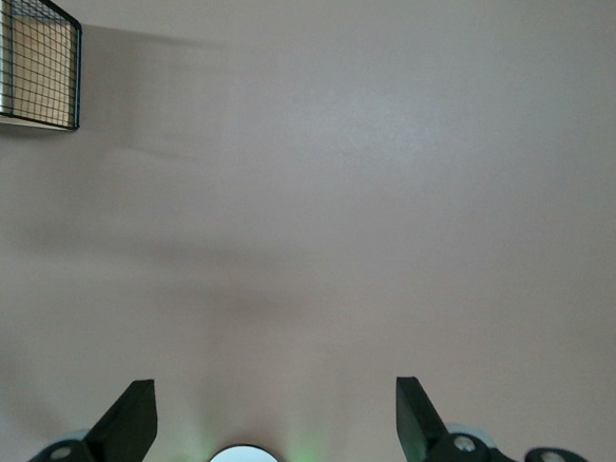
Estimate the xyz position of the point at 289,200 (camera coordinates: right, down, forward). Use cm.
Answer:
(-2.9, -4.7, 64.1)

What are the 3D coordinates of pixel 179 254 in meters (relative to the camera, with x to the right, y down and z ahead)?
(-0.205, 0.038, 0.649)

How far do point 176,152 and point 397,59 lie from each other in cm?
36.3

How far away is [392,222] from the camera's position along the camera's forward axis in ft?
2.12

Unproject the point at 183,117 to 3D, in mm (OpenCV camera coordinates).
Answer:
(-191, -173, 623)

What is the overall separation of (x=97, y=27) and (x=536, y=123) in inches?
26.73

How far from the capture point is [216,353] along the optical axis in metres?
0.67

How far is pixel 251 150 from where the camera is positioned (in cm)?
63.0

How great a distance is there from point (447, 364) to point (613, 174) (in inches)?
15.67

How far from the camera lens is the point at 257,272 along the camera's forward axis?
2.149 ft

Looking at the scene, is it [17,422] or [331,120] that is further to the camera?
[17,422]

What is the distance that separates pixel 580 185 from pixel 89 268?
0.79 metres

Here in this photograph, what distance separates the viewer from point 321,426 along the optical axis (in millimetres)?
692

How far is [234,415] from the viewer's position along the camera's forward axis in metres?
0.69

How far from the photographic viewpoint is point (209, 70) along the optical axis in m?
0.61

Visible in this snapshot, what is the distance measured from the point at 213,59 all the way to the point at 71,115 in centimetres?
23.0

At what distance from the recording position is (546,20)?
0.61 m

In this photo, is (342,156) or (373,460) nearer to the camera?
(342,156)

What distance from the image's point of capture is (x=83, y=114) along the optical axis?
0.62m

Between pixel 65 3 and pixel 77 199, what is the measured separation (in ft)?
0.95
